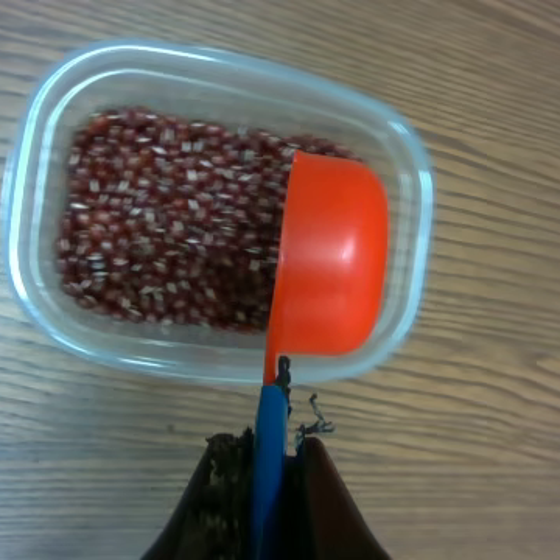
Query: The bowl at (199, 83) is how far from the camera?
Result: The depth is 7.4 inches.
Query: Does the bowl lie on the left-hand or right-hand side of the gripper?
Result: Left, I think.
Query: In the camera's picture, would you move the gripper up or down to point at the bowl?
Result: Shift up.
